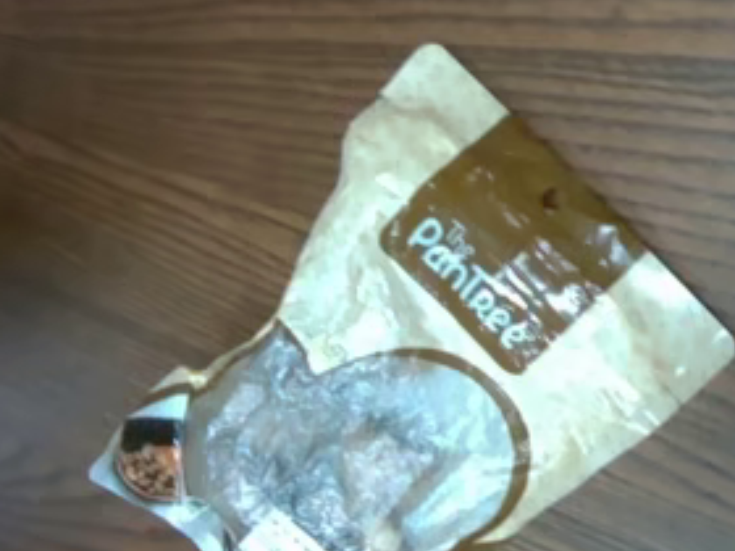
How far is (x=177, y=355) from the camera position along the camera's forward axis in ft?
1.335

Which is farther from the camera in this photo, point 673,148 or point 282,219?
point 282,219

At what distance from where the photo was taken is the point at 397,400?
303mm

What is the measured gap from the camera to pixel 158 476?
0.372 metres

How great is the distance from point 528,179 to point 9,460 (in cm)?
34.1

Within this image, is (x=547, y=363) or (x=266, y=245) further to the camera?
(x=266, y=245)

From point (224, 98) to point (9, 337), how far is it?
0.189 m

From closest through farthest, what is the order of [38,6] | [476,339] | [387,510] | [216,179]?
[476,339] < [387,510] < [216,179] < [38,6]

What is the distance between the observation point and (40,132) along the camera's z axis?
448mm

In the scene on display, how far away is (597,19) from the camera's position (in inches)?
11.01

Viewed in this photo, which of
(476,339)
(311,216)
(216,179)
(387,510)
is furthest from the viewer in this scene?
(216,179)

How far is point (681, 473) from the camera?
271 millimetres

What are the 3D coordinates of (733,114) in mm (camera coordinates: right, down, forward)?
(114, -51, 255)

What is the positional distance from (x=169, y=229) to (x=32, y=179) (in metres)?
0.093

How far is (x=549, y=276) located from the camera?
10.95 inches

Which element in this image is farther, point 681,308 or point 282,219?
point 282,219

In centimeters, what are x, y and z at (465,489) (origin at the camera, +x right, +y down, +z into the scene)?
(3.6, 7.8, 30.5)

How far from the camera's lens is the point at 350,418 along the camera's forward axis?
1.019 ft

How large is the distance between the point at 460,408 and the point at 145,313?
0.586ft

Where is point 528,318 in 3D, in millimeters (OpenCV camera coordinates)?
(54, 14, 282)

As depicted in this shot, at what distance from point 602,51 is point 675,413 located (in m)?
0.124

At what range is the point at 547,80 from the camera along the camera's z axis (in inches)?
11.49

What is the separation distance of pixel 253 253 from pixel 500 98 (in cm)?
13.0
